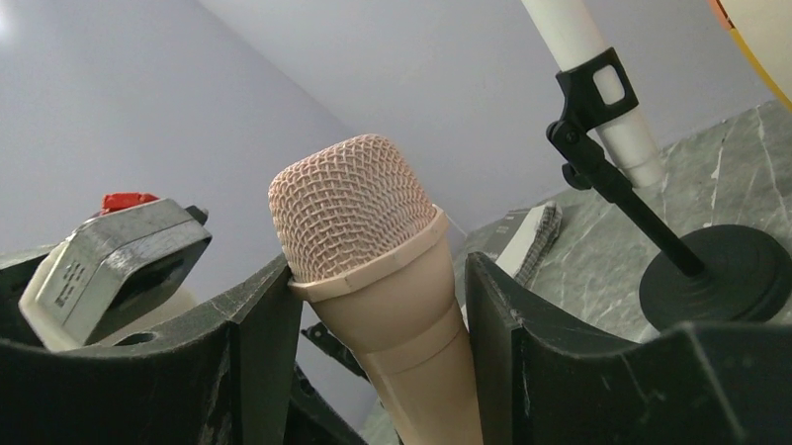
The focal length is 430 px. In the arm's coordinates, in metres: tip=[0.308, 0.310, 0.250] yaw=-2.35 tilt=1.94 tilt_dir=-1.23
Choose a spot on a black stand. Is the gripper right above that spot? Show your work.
Black stand: pixel (719, 274)
Spot straight below the gripper: below the image
Error right in the image ≈ 0.096 m
Error up in the image ≈ 0.154 m
Image right, in the arm's axes = (cos(yaw), sin(yaw)) = (cos(-2.35), sin(-2.35)) = (-0.703, -0.711)
Image up, in the arm's axes = (-sin(yaw), cos(yaw)) = (0.711, -0.703)
Move = error right × image right + error up × image up = 0.096 × (-0.703, -0.711) + 0.154 × (0.711, -0.703) = (0.042, -0.177) m
New position = tip + move = (0.308, 0.310) + (0.042, -0.177) = (0.350, 0.133) m
Distance to move = √(0.042² + (-0.177)²) = 0.182 m
Lined up (within 0.02 m)? 0.182 ≥ 0.02, so no
